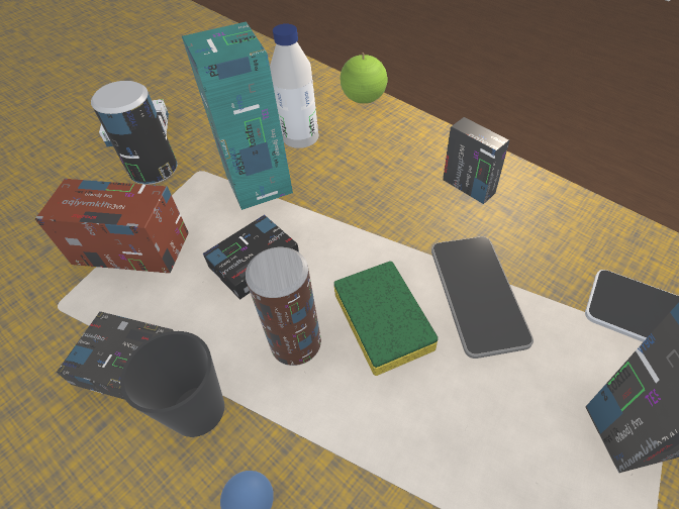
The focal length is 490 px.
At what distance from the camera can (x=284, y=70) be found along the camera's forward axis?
0.631 metres

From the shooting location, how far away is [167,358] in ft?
1.482

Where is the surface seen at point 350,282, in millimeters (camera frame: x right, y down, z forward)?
(12, 30, 534)

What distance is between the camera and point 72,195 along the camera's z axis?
0.563m

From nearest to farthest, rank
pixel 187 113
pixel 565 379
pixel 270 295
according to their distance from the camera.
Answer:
pixel 270 295 → pixel 565 379 → pixel 187 113

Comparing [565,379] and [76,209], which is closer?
[565,379]

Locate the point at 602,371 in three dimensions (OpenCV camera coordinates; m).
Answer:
(0.268, 0.119, 0.478)

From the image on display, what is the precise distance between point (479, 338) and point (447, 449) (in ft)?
0.389

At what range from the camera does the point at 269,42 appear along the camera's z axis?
3.006ft

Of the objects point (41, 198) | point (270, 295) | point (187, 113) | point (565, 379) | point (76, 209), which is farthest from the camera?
point (187, 113)

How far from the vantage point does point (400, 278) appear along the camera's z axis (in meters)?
0.534

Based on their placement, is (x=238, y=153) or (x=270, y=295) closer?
(x=270, y=295)

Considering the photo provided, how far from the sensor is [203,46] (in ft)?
1.697

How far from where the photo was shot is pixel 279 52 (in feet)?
2.043

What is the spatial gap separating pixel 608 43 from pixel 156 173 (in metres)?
2.080

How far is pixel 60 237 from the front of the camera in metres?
0.565

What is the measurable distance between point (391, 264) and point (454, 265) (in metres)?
0.077

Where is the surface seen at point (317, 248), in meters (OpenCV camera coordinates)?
(-0.026, -0.007, 0.600)

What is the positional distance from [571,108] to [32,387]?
1.814 m

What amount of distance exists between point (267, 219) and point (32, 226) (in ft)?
1.008

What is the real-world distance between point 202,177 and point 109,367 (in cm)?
30.0

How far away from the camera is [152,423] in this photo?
48.0cm

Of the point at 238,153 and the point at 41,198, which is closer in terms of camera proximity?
the point at 238,153
